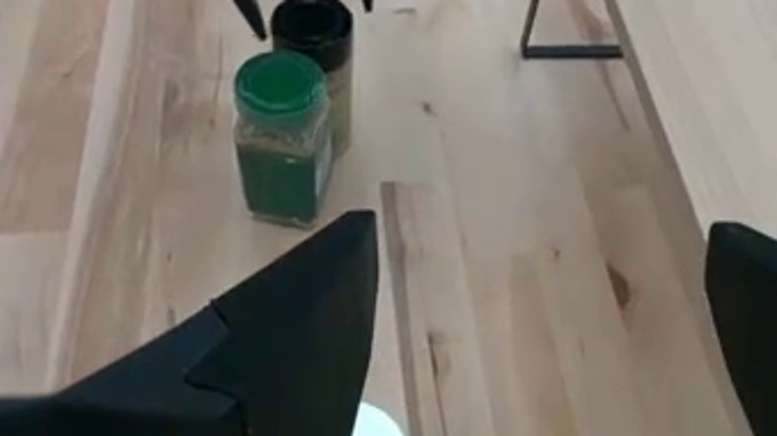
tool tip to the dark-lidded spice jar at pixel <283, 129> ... 11.0 inches
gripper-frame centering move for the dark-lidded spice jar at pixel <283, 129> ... left 4.2 inches, down 3.0 inches
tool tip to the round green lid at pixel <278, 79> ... 11.4 inches
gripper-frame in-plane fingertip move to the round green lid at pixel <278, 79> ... left 4.3 inches, down 2.1 inches
